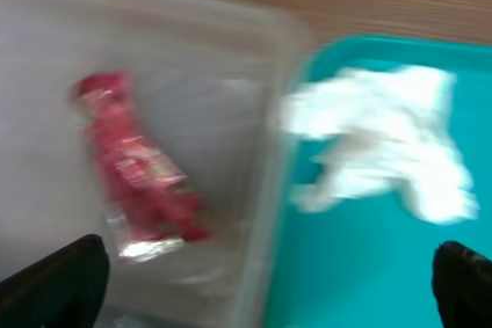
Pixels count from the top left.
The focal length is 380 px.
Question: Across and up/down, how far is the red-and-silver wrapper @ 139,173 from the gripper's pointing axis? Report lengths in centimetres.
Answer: The gripper should go 9.2 centimetres left and 7.5 centimetres down.

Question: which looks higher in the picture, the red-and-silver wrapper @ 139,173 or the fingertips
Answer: The red-and-silver wrapper @ 139,173 is higher in the picture.

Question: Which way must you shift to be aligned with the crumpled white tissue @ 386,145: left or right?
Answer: Right, as far as I can tell.

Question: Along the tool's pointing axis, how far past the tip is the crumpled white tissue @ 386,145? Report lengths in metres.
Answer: Estimated 0.140 metres.

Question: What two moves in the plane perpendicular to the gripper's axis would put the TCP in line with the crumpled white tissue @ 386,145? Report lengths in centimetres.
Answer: To line the gripper up with the crumpled white tissue @ 386,145 in its own frame, it should move 7.4 centimetres right and 4.7 centimetres down.

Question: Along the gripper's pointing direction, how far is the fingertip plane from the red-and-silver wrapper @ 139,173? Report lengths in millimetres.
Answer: About 150 millimetres along the axis.

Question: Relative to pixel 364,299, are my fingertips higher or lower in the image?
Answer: In the image, the fingertips appear higher than pixel 364,299.

